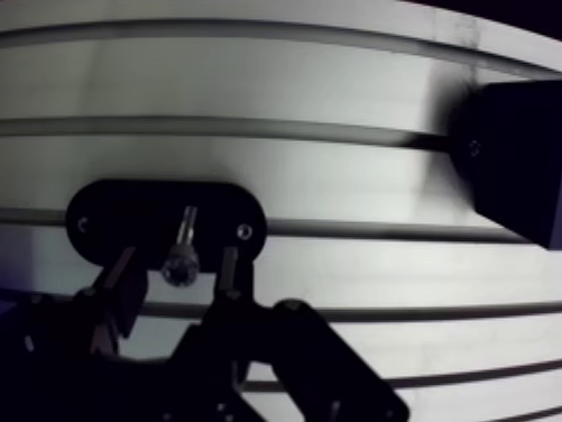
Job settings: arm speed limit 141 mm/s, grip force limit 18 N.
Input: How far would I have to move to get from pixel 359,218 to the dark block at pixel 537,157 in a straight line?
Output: ~4 in
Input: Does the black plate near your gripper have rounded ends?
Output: Yes, it does.
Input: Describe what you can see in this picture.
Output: My dark gripper is reaching toward a small metallic, knob-ended pin at a black rounded plate on a pale grooved surface, with a dark boxy object off to the right.
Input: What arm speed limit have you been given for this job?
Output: My arm speed limit is 141 mm/s.
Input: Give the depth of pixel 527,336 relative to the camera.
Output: The depth is 10 in.
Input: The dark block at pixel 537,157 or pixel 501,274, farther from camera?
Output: Pixel 501,274, it's more distant.
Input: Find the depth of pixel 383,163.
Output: Around 9 in.
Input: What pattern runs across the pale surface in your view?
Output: Long, dark, slightly curved grooves run across it from side to side.
